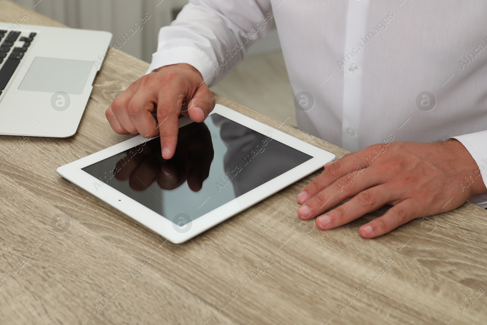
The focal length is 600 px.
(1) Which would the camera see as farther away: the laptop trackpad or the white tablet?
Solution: The laptop trackpad.
